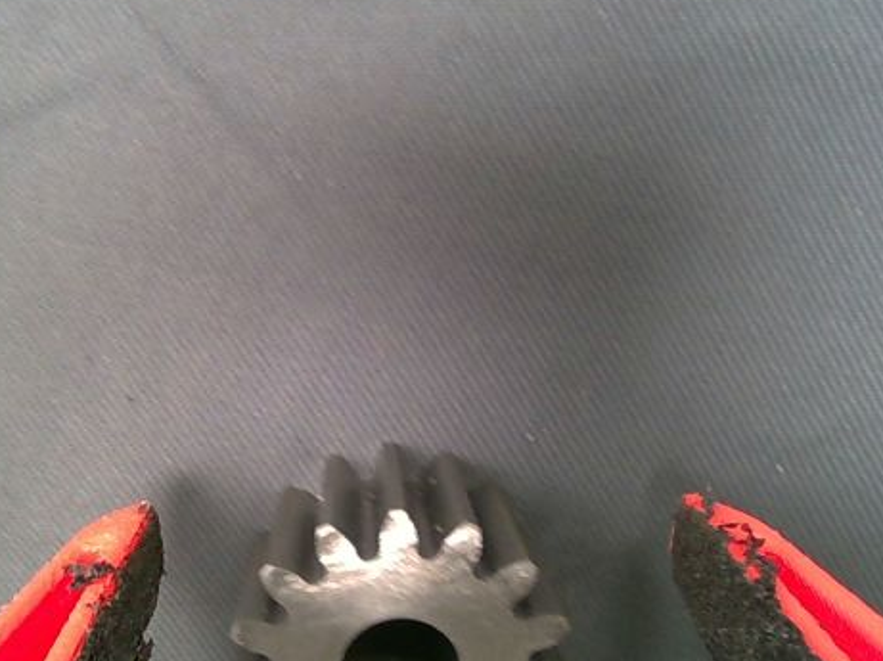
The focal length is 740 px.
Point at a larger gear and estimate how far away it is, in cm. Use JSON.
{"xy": [407, 656], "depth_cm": 9.9}
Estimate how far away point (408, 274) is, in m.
0.105
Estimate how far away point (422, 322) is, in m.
0.107
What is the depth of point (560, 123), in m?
0.101
